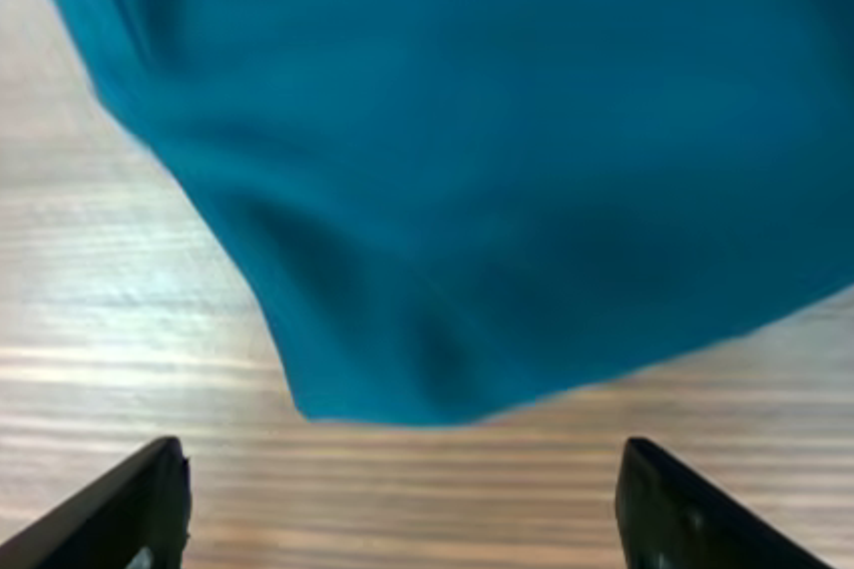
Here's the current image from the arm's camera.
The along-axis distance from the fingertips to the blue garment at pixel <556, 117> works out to 8 cm.
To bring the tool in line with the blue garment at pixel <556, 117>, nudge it right.
